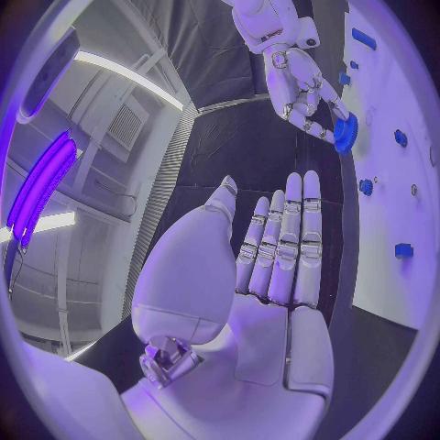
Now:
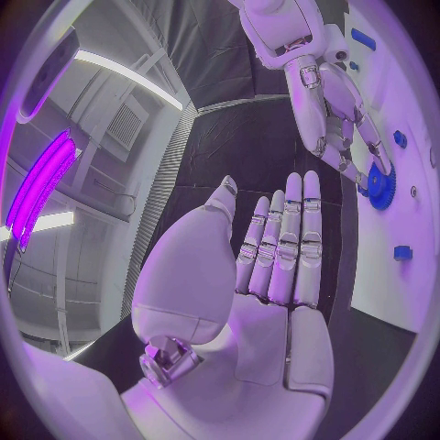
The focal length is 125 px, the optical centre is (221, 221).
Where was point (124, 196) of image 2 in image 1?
[125, 196]
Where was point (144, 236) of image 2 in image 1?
[145, 236]
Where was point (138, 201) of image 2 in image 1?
[139, 201]
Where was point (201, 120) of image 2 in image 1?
[201, 120]
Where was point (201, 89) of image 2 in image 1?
[201, 89]
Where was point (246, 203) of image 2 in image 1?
[246, 203]
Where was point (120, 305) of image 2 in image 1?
[121, 305]
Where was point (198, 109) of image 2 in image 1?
[198, 109]
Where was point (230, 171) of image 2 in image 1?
[230, 171]
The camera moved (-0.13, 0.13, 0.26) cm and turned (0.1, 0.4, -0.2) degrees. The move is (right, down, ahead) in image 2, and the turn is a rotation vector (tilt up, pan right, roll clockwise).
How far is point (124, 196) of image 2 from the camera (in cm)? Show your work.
Match in image 1: (125, 196)
Lens distortion: too large to triangulate
Depth by eye ≈ 149.1 cm
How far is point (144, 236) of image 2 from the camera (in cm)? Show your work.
Match in image 1: (145, 236)
Lens distortion: too large to triangulate
Depth by eye ≈ 114.0 cm
